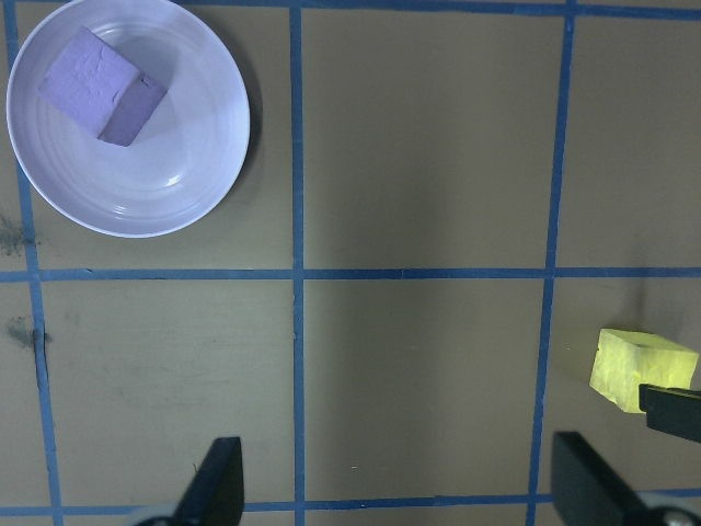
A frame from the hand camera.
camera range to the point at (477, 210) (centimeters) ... 47.5
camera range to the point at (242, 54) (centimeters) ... 44.2
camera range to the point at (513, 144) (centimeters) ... 46.7
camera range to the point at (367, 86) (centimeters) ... 45.2
